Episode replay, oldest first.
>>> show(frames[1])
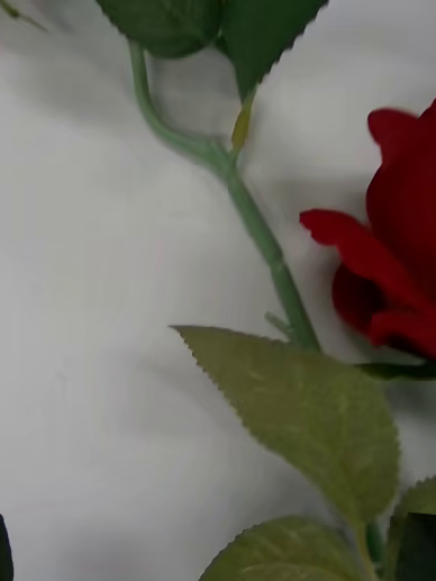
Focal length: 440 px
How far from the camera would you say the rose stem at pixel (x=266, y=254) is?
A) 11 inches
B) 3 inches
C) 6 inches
C) 6 inches
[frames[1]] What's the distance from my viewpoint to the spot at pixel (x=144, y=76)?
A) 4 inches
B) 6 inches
B) 6 inches
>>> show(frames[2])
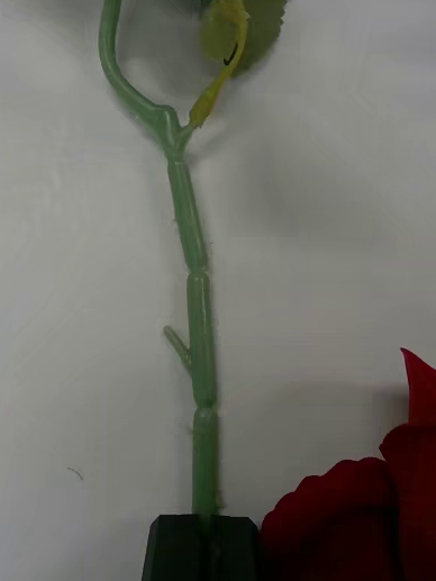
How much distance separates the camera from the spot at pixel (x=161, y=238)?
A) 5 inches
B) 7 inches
A) 5 inches
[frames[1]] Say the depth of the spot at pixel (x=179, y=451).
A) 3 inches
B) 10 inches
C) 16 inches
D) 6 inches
D) 6 inches
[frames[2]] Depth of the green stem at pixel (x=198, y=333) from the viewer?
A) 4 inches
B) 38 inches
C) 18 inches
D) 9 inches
A) 4 inches
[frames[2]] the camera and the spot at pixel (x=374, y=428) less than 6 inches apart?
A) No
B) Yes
B) Yes
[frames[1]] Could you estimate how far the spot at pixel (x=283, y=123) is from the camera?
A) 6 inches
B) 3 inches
A) 6 inches
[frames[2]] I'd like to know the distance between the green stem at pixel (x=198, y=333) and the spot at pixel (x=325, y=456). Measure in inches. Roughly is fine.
2 inches
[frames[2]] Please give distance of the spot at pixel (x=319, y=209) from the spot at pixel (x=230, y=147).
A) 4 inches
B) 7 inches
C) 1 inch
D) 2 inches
C) 1 inch
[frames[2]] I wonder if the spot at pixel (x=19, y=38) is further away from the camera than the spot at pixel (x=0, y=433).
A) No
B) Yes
B) Yes
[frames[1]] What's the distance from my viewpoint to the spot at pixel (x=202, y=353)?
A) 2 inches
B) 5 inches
B) 5 inches
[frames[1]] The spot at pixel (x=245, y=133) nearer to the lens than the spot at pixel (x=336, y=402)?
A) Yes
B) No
B) No
